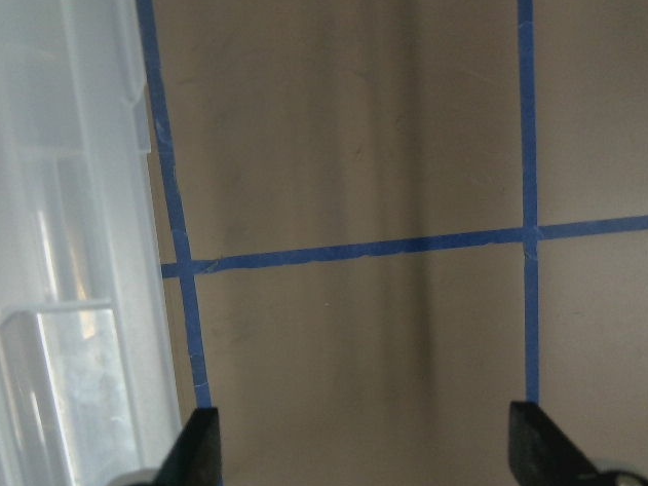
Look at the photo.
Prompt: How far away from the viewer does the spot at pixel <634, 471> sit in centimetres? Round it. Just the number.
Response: 36

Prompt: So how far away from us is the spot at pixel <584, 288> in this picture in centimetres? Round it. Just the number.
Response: 33

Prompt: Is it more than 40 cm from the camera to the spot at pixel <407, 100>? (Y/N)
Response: N

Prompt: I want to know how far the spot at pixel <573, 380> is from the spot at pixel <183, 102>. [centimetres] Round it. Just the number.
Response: 34

